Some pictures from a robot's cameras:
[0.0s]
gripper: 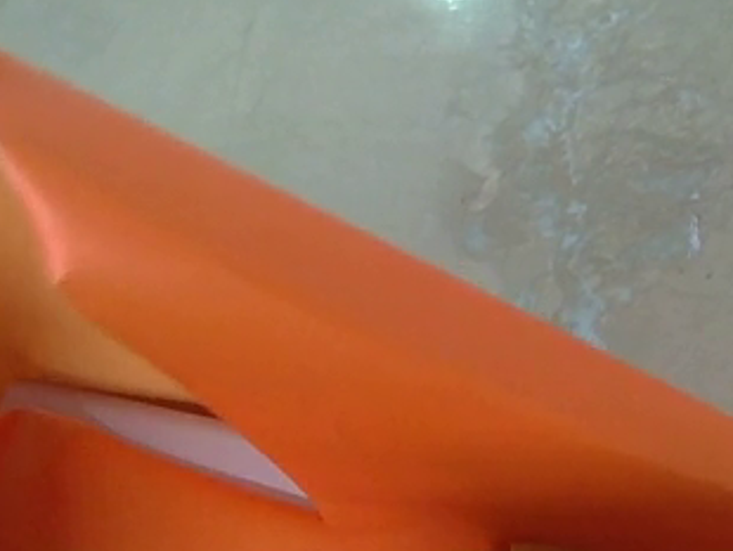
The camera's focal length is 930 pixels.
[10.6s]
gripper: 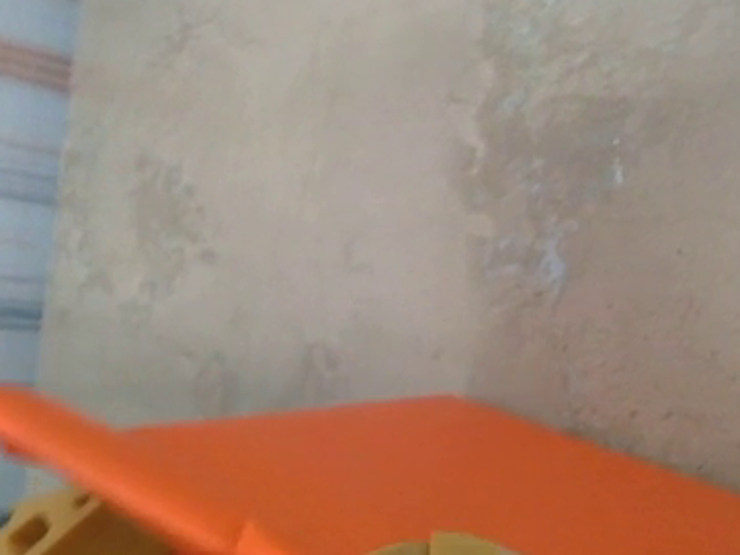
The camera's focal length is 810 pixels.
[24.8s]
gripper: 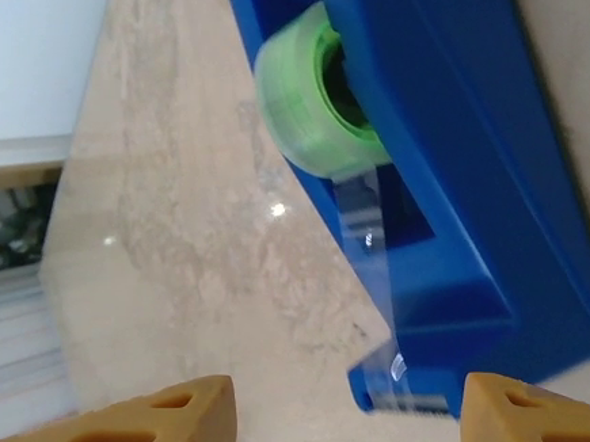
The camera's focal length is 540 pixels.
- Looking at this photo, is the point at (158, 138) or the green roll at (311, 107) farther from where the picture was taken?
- The point at (158, 138).
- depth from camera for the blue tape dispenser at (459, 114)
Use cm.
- Approx. 13 cm.
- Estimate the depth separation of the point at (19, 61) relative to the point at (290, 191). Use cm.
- Approx. 29 cm.
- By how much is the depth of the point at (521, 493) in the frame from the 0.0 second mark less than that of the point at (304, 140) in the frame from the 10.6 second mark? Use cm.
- 36 cm.
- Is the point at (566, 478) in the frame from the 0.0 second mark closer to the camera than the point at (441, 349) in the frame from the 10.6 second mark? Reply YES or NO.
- YES.
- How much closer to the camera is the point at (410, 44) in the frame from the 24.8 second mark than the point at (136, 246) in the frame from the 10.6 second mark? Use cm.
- 46 cm.
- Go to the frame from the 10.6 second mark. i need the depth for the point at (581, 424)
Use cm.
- Approx. 29 cm.
